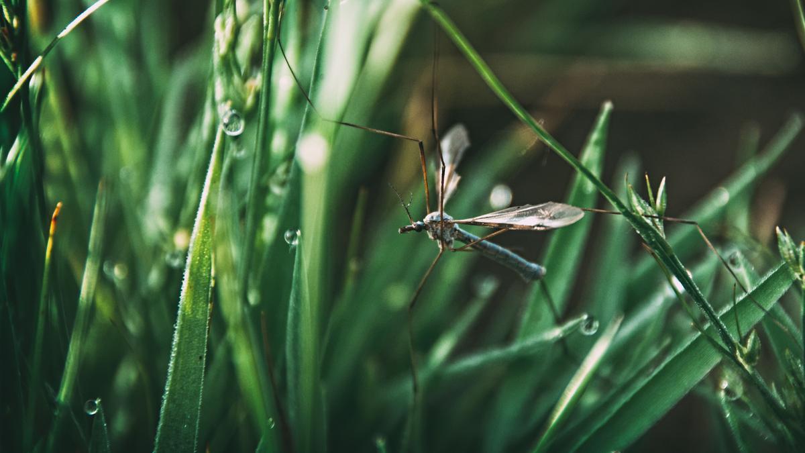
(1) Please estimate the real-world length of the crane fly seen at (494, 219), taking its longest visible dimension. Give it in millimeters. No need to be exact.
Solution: 62
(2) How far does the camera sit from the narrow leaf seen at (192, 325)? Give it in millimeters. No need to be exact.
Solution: 75
